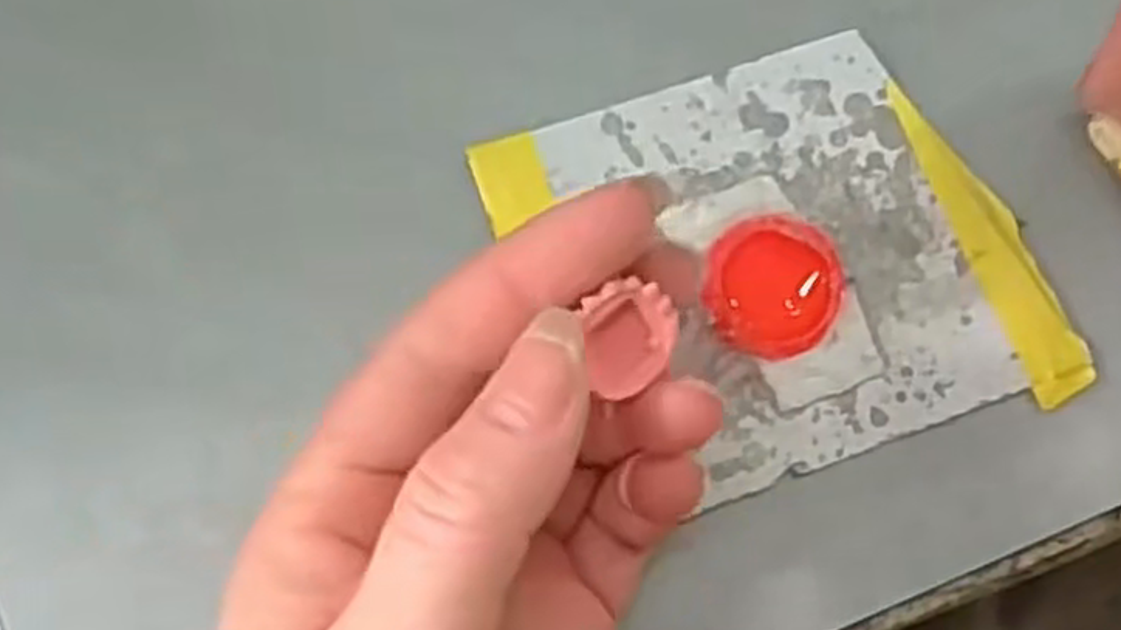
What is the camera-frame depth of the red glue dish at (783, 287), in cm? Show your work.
Edge pixels: (774, 213), (774, 362)
Real span parallel to the image plane ≈ 3.2 cm
Span in the image = 362 − 213 = 149 px
Focal length ≈ 1110 px
Depth = focal length × real span / span in the image = 1110 × 3.2 / 149 = 23.8 cm
